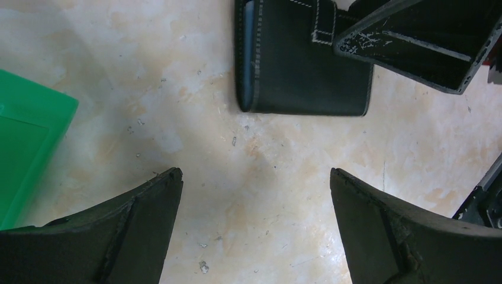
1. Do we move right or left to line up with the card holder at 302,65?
Right, that's it.
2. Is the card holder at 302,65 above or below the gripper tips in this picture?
The card holder at 302,65 appears above the gripper tips in the picture.
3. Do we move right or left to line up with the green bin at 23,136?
Left, that's it.
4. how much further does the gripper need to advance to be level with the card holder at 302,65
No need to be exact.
Still 7 centimeters.
